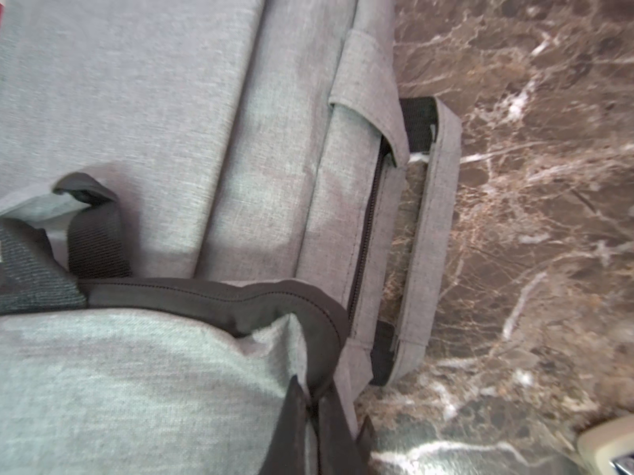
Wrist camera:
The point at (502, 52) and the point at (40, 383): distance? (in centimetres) Best guess: 28.2 centimetres.
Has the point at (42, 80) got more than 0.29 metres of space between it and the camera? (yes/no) no
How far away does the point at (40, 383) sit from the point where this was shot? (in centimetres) I'd say 8.4 centimetres.
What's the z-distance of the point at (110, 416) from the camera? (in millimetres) Estimated at 84 millimetres.
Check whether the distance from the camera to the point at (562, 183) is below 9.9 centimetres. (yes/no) no
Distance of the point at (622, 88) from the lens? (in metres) Looks like 0.161 metres.
